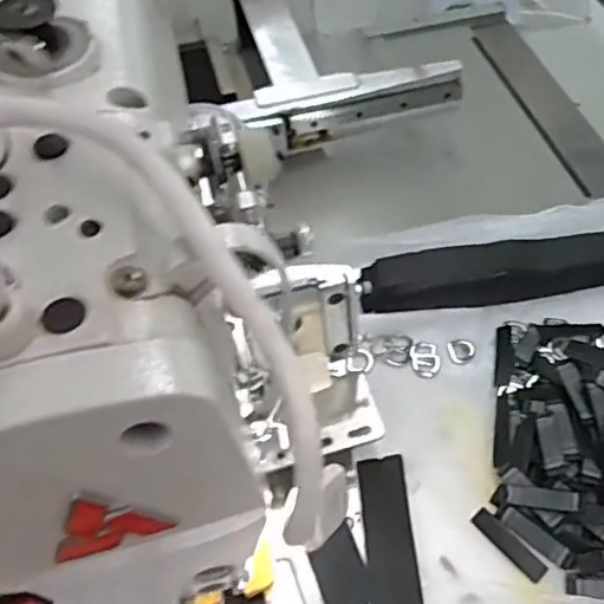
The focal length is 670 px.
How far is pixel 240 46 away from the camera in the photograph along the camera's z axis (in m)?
0.742

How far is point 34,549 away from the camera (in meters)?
0.211

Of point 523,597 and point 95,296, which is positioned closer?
point 95,296

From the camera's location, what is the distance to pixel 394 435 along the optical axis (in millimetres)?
439

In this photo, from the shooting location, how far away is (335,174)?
64.0 centimetres

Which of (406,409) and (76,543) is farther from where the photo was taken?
(406,409)

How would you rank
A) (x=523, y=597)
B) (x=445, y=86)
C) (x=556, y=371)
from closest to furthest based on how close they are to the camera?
(x=523, y=597), (x=556, y=371), (x=445, y=86)

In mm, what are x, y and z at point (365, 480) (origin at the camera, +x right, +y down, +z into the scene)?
(41, 114, 420)

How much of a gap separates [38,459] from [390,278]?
340mm

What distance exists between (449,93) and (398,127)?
0.189ft

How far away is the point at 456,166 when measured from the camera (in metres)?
0.645

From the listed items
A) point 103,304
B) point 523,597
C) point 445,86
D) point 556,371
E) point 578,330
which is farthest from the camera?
point 445,86

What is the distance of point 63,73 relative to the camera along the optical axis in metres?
0.258

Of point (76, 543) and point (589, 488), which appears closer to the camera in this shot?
point (76, 543)

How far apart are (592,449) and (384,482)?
0.128 meters

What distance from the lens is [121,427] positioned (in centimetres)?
18.4

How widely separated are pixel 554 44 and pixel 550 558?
2.682 feet

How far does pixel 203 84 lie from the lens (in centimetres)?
67.8

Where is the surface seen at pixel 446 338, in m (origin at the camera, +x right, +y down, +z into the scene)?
(0.105, 0.027, 0.479)

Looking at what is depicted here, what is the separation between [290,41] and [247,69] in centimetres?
11.0

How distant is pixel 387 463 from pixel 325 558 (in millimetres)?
71

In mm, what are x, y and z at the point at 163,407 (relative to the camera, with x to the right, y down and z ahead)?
(-37, 29, 185)

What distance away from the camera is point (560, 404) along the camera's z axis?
0.415 m
